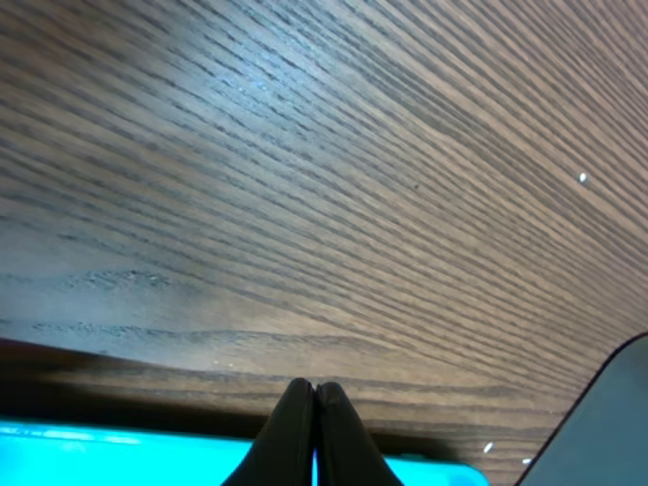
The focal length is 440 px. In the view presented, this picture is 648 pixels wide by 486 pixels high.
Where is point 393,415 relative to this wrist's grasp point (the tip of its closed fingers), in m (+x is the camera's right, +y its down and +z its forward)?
(0.035, 0.045, 0.107)

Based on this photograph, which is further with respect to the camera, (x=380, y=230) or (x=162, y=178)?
(x=380, y=230)

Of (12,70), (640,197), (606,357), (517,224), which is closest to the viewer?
(12,70)

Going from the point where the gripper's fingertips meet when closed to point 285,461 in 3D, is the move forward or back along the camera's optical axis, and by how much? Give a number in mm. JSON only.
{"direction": "back", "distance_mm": 35}

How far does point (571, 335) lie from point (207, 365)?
0.18 meters

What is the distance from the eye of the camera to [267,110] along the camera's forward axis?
0.13 m

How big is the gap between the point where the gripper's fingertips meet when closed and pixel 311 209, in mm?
68

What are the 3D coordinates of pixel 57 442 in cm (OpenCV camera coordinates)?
(-8.0, 6.0, 12.9)

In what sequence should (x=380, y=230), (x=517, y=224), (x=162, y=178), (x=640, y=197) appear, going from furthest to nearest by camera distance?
(x=640, y=197), (x=517, y=224), (x=380, y=230), (x=162, y=178)

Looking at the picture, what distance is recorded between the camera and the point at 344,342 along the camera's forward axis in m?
0.17

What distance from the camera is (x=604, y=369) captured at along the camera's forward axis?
25.2 centimetres

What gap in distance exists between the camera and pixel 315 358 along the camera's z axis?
6.76 inches

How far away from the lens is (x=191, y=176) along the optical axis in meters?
0.13

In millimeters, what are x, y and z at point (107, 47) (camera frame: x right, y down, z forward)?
(-54, -49, 107)

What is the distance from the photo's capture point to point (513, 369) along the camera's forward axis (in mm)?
221

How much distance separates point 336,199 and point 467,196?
0.177ft

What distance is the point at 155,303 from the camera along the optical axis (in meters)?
0.14

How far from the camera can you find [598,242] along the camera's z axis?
0.674 feet

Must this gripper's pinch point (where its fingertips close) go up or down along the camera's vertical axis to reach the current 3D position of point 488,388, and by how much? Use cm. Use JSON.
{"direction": "down", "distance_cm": 3.9}

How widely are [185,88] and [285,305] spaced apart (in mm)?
79

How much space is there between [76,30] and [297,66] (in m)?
0.06

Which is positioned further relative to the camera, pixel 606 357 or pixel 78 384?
pixel 606 357

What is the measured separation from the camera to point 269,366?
16.6 cm

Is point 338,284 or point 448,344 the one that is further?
point 448,344

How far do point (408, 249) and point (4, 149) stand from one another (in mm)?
129

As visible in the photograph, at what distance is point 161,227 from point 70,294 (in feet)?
0.11

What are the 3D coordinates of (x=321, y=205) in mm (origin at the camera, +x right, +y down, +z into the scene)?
(-1, -12, 146)
